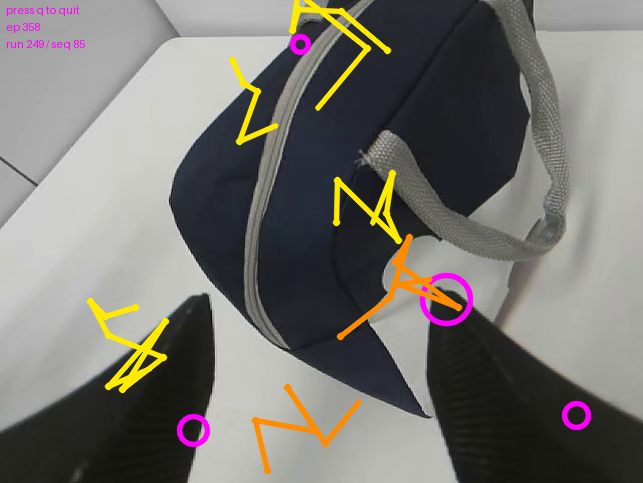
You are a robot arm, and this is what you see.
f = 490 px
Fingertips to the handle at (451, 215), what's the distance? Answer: 13cm
